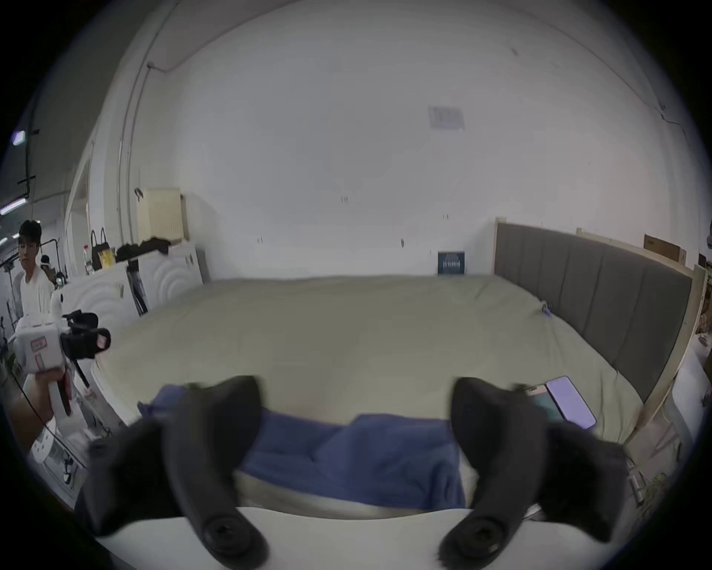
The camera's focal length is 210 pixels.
The point at (280, 269) appears at a camera distance of 142.1 cm.
Measured point to point, the point at (323, 402) and the point at (437, 198) are 118.8 cm apart.
The camera is separated from the point at (323, 402) by 39.2 cm.
The point at (272, 401) appears at a camera distance of 38.8 cm.
In terms of distance to the camera, between the point at (254, 366) and the point at (437, 198) the larger belongs to the point at (437, 198).
From the lens, the point at (456, 157) is about 101.9 cm away.
In camera coordinates, the point at (513, 215) has a depth of 105.8 cm.
Between the point at (272, 401) and the point at (254, 366), the distance is 14.4 cm.
